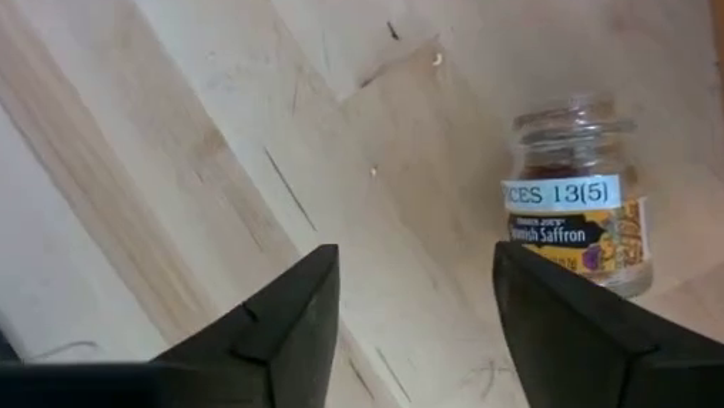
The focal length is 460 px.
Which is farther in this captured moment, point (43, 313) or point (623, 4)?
point (43, 313)

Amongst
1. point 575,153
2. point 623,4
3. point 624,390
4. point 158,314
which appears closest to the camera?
point 624,390

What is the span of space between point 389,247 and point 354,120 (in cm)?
5.0

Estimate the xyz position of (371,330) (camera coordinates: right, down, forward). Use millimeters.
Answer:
(4, 50, 185)

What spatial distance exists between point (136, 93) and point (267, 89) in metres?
0.057

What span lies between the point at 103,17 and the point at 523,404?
0.747ft

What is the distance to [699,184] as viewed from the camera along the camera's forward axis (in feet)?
0.506

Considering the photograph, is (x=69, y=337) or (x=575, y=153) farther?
(x=69, y=337)

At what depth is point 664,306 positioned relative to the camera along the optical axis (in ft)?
0.529

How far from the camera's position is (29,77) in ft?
0.668

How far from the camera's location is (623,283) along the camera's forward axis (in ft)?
0.416

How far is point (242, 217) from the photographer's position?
0.190 metres

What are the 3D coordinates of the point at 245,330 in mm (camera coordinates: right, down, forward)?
(-16, 18, 68)

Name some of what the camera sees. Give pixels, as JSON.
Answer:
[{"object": "small glass spice jar", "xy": [577, 214]}]

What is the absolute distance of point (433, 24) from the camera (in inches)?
6.56

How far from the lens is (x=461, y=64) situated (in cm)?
16.6

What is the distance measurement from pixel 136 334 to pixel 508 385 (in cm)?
15.7

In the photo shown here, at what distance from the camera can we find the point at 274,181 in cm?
18.6
